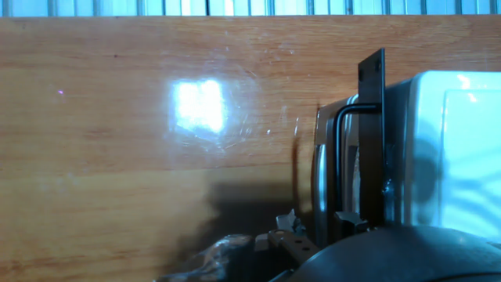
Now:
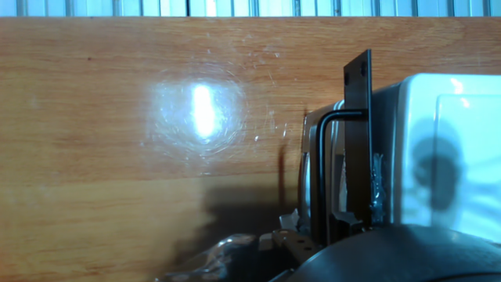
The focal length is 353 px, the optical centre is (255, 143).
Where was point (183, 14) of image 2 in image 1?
[203, 13]
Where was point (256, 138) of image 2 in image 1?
[268, 131]
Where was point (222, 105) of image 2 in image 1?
[239, 100]
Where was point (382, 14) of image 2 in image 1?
[392, 12]
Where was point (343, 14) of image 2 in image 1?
[354, 12]
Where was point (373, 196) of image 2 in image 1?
[385, 182]
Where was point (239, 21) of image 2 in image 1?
[256, 20]
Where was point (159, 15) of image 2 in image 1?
[180, 14]
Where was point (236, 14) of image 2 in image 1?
[252, 13]
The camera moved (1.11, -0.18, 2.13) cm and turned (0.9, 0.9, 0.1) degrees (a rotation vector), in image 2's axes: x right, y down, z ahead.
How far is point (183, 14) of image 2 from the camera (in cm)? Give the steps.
In image 1: (203, 13)
Lens distortion: small
Without the rotation = (203, 13) rotated by (-0.9, -0.9, -0.1) degrees = (197, 19)
Parallax in x = 197 - 183 = 14 px
Pixels from centre = 197 - 255 = -58 px
Depth = (focal length × move right - pixels from centre × move ahead) / parallax = (353 × 1.11 - (-58) × 2.13) / 14 = (391.83 - (-123.54)) / 14 = 515.37 / 14 = 36.8 cm
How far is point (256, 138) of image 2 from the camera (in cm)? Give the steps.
In image 1: (268, 131)
Lens distortion: small
Without the rotation = (268, 131) rotated by (-0.9, -0.9, -0.1) degrees = (262, 137)
Parallax in x = 262 - 256 = 6 px, too small to triangulate
Estimated depth ≈ 37.0 cm
